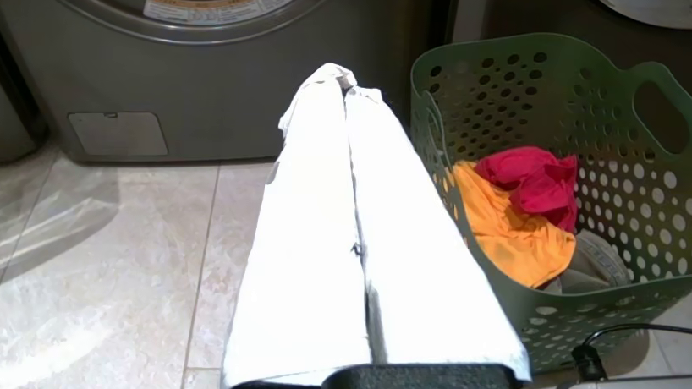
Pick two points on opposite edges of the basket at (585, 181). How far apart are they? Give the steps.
True span ≈ 38.7 cm
Edge pixels: (509, 37), (657, 316)
Apparent span = √((657 - 509)² + (316 - 37)²) = 316 px
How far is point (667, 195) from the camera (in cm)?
62.1
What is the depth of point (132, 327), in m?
0.808
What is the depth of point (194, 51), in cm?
83.9
